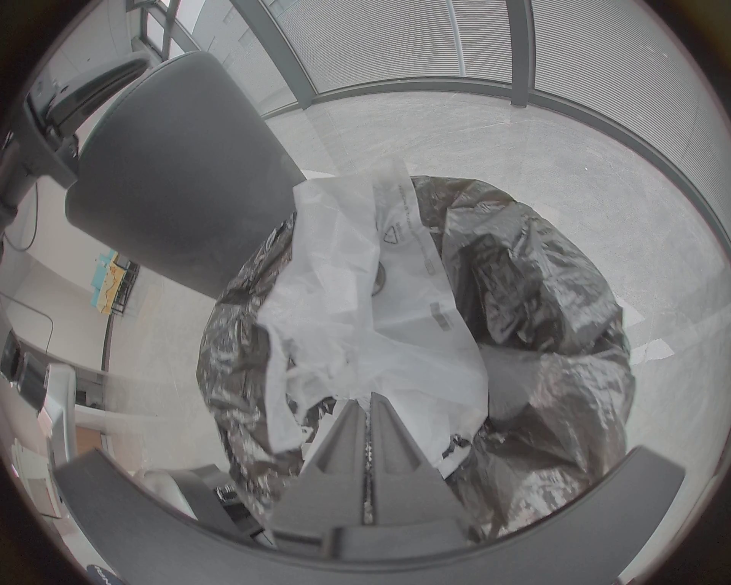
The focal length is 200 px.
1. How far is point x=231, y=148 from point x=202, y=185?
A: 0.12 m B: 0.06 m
B
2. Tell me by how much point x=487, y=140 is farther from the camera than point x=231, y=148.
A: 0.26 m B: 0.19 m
A
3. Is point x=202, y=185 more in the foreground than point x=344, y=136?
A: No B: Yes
B
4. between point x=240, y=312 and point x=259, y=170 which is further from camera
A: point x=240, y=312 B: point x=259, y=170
B
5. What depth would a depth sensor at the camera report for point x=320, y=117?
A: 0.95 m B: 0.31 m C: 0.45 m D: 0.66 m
A
